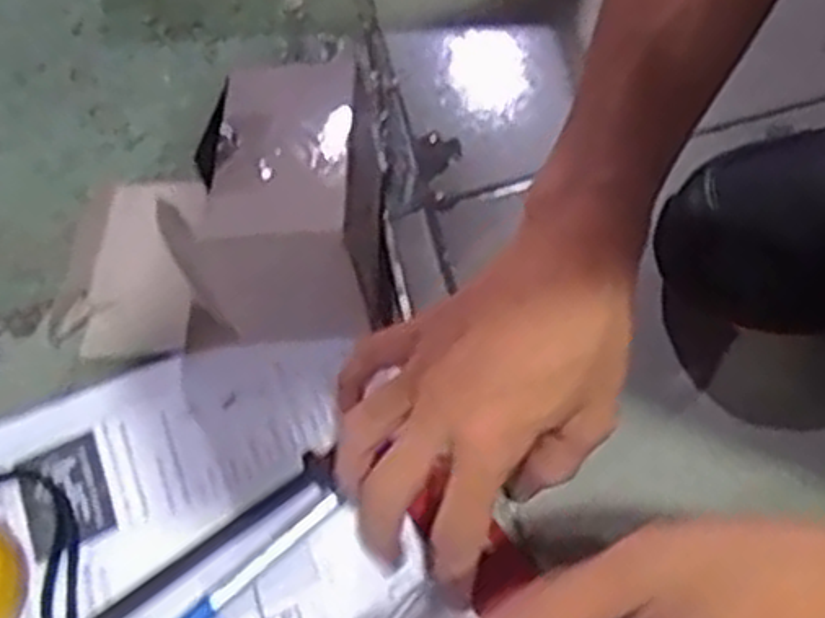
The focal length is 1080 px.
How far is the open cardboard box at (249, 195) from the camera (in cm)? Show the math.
Endpoints: (78, 236), (383, 234)
Actual span ≈ 15.6 cm
Span in pixels = √((383 - 78)² + (236 - 234)²) = 305 px
Distance = focal length · actual span / span in pixels = 1080 · 15.6 / 305 = 55.2 cm
